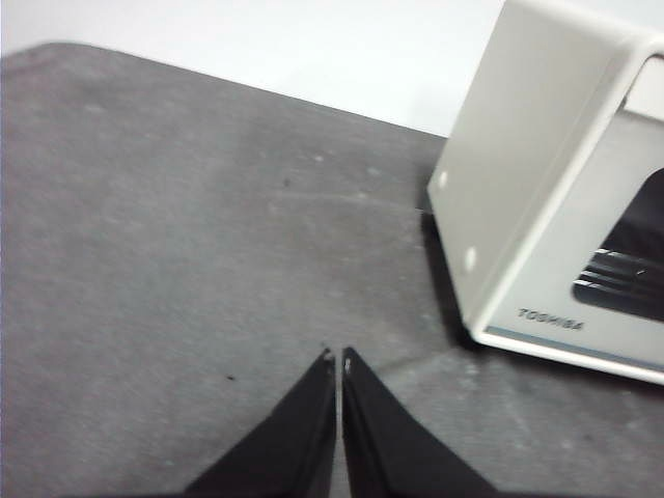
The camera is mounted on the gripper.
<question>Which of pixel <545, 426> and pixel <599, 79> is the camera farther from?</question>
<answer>Pixel <545, 426></answer>
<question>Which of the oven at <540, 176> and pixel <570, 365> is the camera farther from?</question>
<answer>Pixel <570, 365></answer>
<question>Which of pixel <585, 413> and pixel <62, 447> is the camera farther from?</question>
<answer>Pixel <585, 413></answer>
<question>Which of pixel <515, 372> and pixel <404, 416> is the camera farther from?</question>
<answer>Pixel <515, 372></answer>
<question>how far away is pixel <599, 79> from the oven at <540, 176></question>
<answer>2.1 inches</answer>
